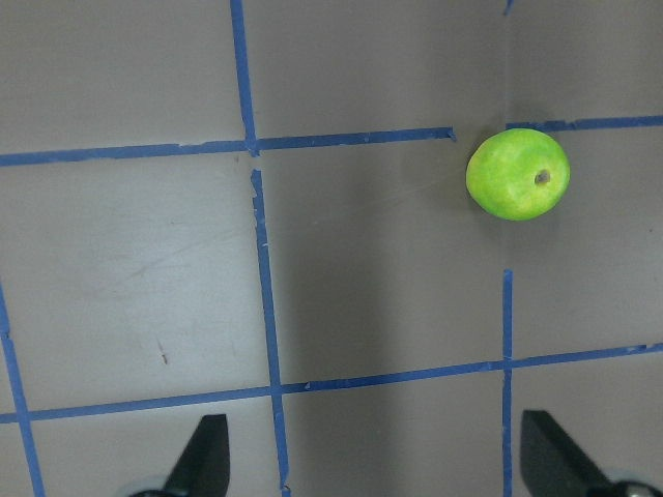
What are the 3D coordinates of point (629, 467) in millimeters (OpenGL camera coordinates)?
(335, -247, -543)

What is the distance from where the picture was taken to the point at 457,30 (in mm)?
427

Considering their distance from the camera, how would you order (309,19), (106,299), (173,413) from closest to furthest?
1. (309,19)
2. (106,299)
3. (173,413)

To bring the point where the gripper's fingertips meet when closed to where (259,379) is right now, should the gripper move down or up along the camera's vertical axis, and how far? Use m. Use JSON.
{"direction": "down", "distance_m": 0.069}

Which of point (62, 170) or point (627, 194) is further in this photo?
point (627, 194)

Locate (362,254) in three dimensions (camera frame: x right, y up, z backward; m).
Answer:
(0.027, -0.004, -0.459)

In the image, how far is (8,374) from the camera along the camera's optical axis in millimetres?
444

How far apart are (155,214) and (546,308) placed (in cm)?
39.2

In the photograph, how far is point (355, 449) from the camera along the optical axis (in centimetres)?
50.0

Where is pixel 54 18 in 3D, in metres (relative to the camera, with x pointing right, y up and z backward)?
(-0.228, 0.190, -0.389)

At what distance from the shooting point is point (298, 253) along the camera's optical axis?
0.45 m

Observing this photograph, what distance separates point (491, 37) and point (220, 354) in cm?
38.7

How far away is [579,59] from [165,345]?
0.47 m

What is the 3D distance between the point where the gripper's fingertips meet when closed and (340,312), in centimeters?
30.8

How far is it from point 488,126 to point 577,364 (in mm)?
270

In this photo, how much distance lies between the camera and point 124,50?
1.314ft

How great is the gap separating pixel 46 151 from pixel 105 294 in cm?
13.3

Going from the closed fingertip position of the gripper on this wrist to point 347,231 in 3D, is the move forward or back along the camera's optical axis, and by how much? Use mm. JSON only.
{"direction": "forward", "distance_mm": 292}

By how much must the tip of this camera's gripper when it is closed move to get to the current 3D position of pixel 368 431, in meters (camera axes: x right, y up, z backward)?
(0.023, -0.130, -0.337)

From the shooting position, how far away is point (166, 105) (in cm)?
41.3

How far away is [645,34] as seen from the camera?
44.7 centimetres

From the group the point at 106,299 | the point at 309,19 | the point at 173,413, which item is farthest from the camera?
the point at 173,413

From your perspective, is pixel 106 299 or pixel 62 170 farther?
pixel 106 299

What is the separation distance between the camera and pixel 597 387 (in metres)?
0.52

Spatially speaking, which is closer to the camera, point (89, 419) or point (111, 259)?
point (111, 259)

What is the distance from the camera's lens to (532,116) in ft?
1.48

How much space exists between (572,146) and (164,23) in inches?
15.19
